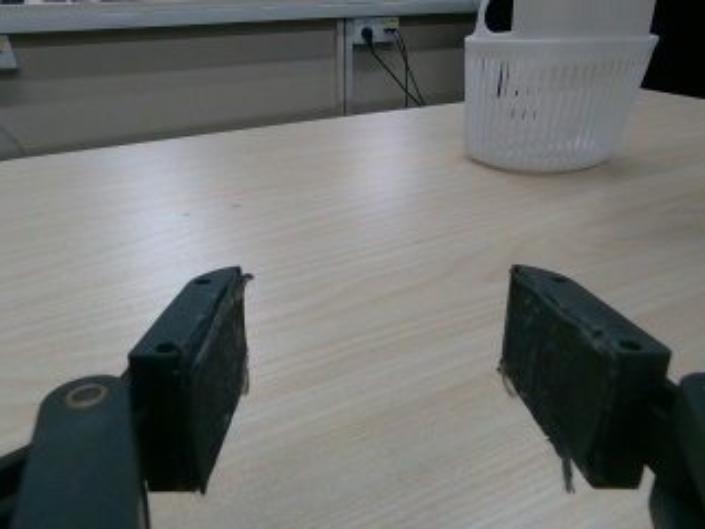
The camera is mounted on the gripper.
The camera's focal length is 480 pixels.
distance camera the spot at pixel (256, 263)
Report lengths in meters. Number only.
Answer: 0.275
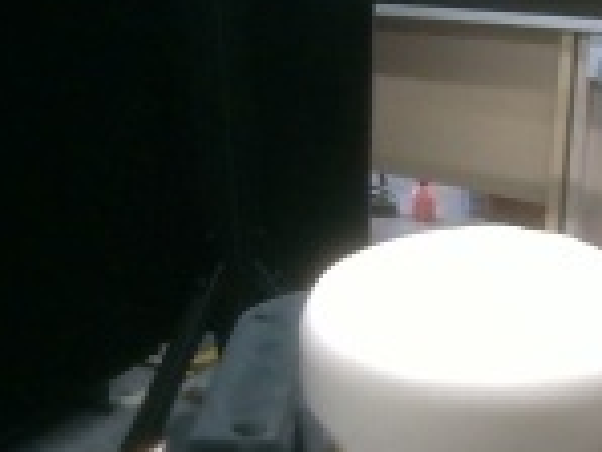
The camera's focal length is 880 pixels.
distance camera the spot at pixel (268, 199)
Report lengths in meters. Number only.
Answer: 1.568
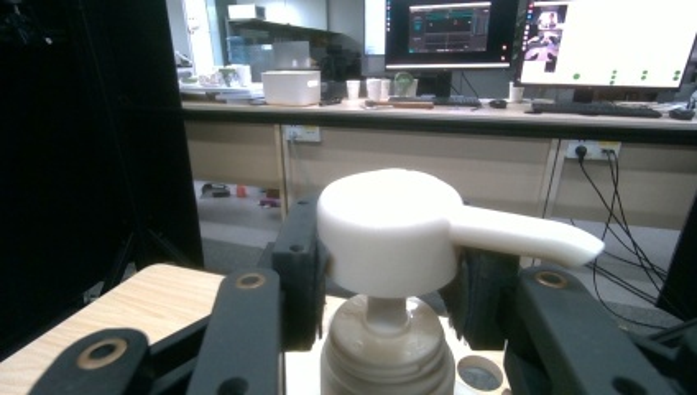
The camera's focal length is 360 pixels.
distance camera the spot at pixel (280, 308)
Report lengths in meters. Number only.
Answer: 0.064
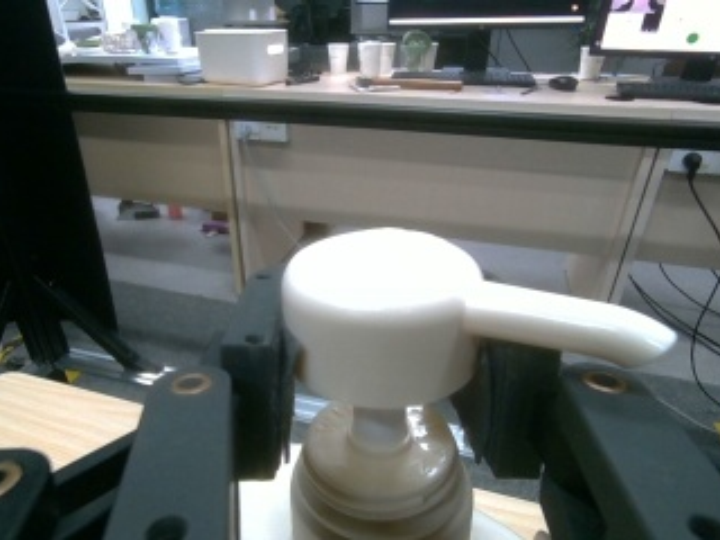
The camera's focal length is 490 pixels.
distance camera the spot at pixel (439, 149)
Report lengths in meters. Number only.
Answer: 1.406
